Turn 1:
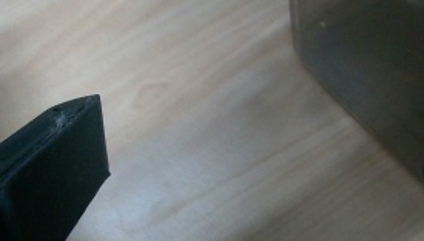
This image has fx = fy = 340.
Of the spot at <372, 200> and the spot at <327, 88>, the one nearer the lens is the spot at <372, 200>.
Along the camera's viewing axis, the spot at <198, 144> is 17 centimetres out.
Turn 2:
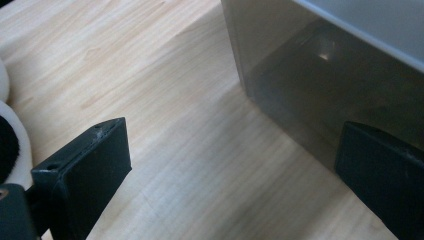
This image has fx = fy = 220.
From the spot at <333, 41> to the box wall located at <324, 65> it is 1 centimetre.
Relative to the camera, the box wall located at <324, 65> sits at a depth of 8 centimetres.
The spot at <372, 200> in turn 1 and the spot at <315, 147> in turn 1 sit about 3 centimetres from each other.
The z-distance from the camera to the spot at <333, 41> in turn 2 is 7 centimetres.
